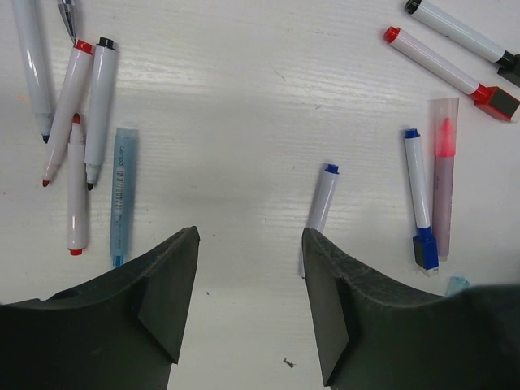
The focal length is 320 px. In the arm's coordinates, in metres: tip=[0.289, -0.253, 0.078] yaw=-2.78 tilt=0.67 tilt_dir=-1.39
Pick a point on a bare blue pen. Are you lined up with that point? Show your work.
Bare blue pen: pixel (125, 146)
Where the gripper would land if lowered vertically: (239, 201)
Offset right in the picture: about -0.067 m
Offset up in the picture: about 0.038 m
Picture right, in the arm's axes = (cos(yaw), sin(yaw)) = (cos(-2.78), sin(-2.78)) = (-0.935, -0.354)
Picture up, in the arm's axes = (-sin(yaw), cos(yaw)) = (0.354, -0.935)
Move = offset right * picture right + offset up * picture up = -0.067 * (-0.935, -0.354) + 0.038 * (0.354, -0.935) = (0.076, -0.012) m
Target = tip + move = (0.289, -0.253) + (0.076, -0.012) = (0.365, -0.265) m
Distance to move = sqrt(0.076^2 + (-0.012)^2) = 0.077 m
Lined up (within 0.02 m)? 0.077 >= 0.02, so no
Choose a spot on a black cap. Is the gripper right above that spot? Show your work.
Black cap: pixel (106, 42)
Where the gripper would land if lowered vertically: (239, 201)
Offset right in the picture: about -0.071 m
Offset up in the picture: about 0.094 m
Picture right, in the arm's axes = (cos(yaw), sin(yaw)) = (cos(-2.78), sin(-2.78)) = (-0.935, -0.354)
Picture up, in the arm's axes = (-sin(yaw), cos(yaw)) = (0.354, -0.935)
Move = offset right * picture right + offset up * picture up = -0.071 * (-0.935, -0.354) + 0.094 * (0.354, -0.935) = (0.100, -0.063) m
Target = tip + move = (0.289, -0.253) + (0.100, -0.063) = (0.389, -0.316) m
Distance to move = sqrt(0.100^2 + (-0.063)^2) = 0.118 m
Lined up (within 0.02 m)? 0.118 >= 0.02, so no
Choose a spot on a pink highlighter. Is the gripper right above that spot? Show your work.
Pink highlighter: pixel (444, 107)
Where the gripper would land if lowered vertically: (239, 201)
Offset right in the picture: about 0.137 m
Offset up in the picture: about 0.060 m
Picture right, in the arm's axes = (cos(yaw), sin(yaw)) = (cos(-2.78), sin(-2.78)) = (-0.935, -0.354)
Picture up, in the arm's axes = (-sin(yaw), cos(yaw)) = (0.354, -0.935)
Move = offset right * picture right + offset up * picture up = 0.137 * (-0.935, -0.354) + 0.060 * (0.354, -0.935) = (-0.107, -0.105) m
Target = tip + move = (0.289, -0.253) + (-0.107, -0.105) = (0.182, -0.358) m
Distance to move = sqrt((-0.107)^2 + (-0.105)^2) = 0.150 m
Lined up (within 0.02 m)? 0.150 >= 0.02, so no
